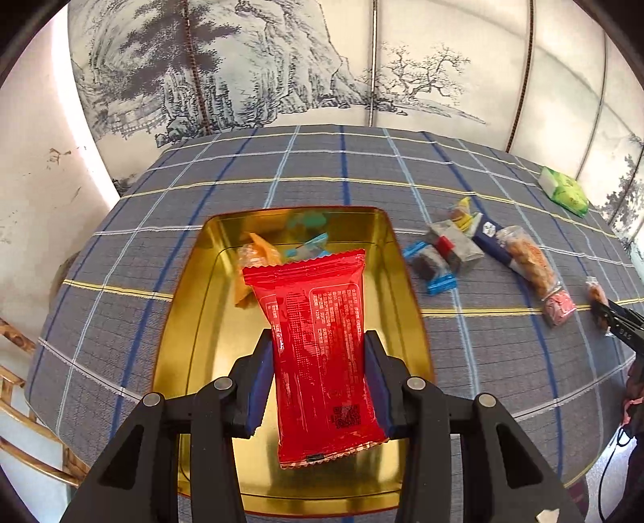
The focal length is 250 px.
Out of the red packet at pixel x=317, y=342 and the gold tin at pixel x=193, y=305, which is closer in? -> red packet
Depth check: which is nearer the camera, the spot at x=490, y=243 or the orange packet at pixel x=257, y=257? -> orange packet at pixel x=257, y=257
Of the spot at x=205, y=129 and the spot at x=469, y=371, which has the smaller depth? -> spot at x=469, y=371
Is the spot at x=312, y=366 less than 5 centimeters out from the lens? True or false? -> False
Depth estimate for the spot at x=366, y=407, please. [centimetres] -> 10.7
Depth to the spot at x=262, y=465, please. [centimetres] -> 13.3
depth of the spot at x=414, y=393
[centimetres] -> 7.1
